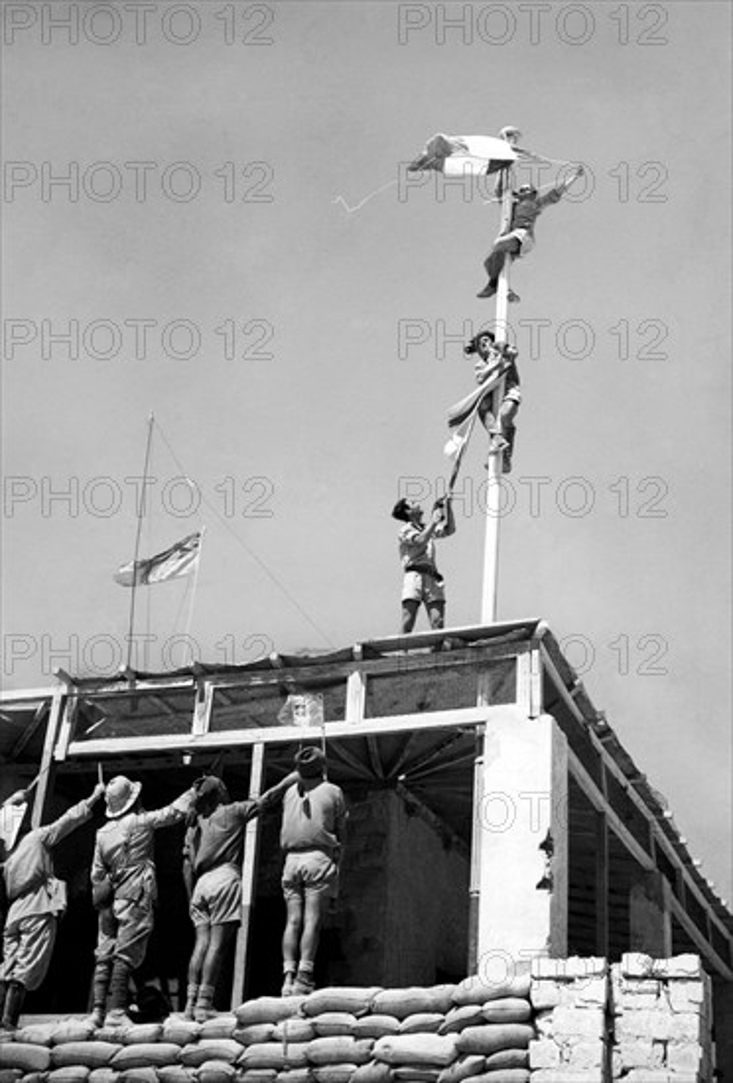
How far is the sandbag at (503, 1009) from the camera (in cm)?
1199.2
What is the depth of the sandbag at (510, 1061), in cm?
1184.4
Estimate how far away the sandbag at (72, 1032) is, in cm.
1339.8
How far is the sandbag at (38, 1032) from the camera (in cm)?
1353.9
